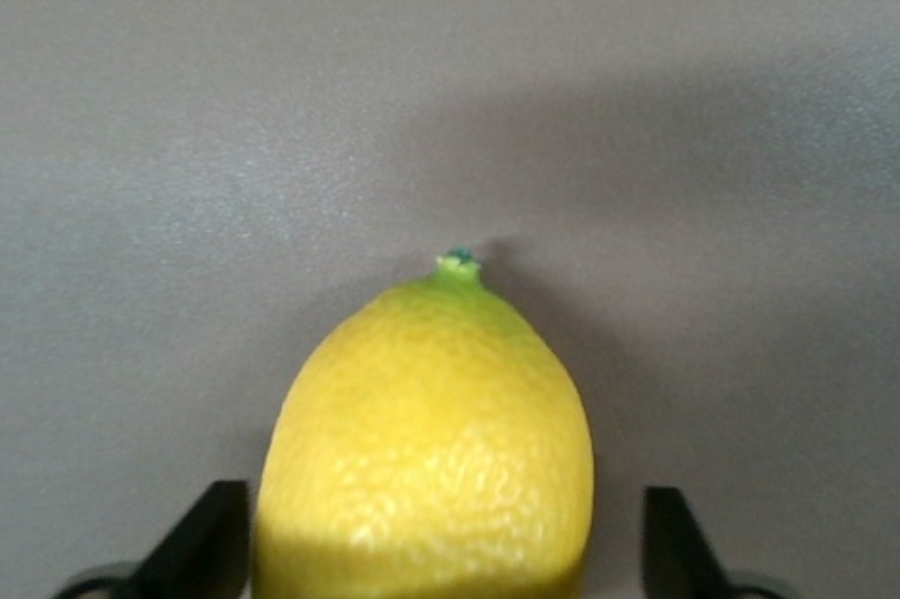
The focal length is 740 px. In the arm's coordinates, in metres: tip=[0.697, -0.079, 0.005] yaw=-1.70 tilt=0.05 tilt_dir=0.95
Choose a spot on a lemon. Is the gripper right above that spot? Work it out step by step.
Lemon: pixel (429, 468)
Spot straight below the gripper: (446, 528)
Offset right in the picture: about 0.003 m
Offset up in the picture: about 0.032 m
Picture right, in the arm's axes = (cos(yaw), sin(yaw)) = (cos(-1.70), sin(-1.70)) = (-0.129, -0.992)
Picture up, in the arm's axes = (-sin(yaw), cos(yaw)) = (0.992, -0.129)
Move = offset right * picture right + offset up * picture up = 0.003 * (-0.129, -0.992) + 0.032 * (0.992, -0.129) = (0.031, -0.007) m
Goal = tip + move = (0.697, -0.079) + (0.031, -0.007) = (0.728, -0.086) m
Distance to move = sqrt(0.031^2 + (-0.007)^2) = 0.032 m
Lined up (within 0.02 m)? 0.032 >= 0.02, so no
